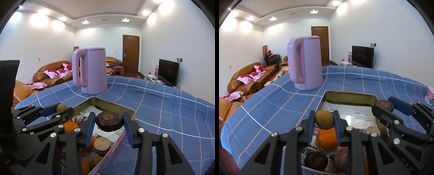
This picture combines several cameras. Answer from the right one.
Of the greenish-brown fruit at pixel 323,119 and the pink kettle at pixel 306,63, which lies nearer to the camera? the greenish-brown fruit
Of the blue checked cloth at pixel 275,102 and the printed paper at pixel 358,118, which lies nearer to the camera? the printed paper
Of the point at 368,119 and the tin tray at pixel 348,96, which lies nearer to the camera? the point at 368,119
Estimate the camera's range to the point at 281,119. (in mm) 197 millimeters
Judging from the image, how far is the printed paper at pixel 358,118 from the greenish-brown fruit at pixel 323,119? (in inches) 5.2 inches
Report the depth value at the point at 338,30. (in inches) 100.2 inches
